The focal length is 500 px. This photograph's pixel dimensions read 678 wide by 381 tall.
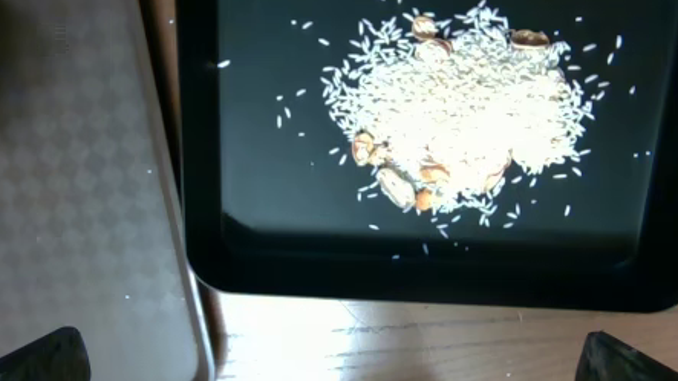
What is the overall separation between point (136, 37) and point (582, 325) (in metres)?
0.32

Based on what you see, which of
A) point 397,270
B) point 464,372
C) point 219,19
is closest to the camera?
point 219,19

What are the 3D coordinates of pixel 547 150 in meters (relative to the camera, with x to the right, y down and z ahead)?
(0.118, -0.022, 0.284)

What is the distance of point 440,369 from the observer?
12.70 inches

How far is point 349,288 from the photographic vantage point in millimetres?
282

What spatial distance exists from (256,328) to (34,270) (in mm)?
149

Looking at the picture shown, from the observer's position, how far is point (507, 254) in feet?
0.99

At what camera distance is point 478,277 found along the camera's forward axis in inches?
11.67

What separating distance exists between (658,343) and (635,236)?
0.07 m

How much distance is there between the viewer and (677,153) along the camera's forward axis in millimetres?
273

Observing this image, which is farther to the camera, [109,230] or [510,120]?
[109,230]

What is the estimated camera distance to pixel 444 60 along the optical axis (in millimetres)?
273

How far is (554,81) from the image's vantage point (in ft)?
0.90

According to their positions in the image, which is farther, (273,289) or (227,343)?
(227,343)

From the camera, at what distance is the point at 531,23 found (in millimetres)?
269

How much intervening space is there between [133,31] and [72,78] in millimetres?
48

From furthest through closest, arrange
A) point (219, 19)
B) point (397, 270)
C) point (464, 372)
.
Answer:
point (464, 372), point (397, 270), point (219, 19)

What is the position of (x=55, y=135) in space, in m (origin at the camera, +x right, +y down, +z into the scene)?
(-0.171, -0.033, 0.293)

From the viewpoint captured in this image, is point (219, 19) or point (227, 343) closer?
point (219, 19)

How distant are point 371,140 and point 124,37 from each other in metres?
0.15

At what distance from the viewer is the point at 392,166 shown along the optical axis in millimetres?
289

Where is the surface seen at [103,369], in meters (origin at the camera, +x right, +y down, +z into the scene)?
(-0.160, 0.122, 0.330)

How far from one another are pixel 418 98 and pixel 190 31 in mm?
128
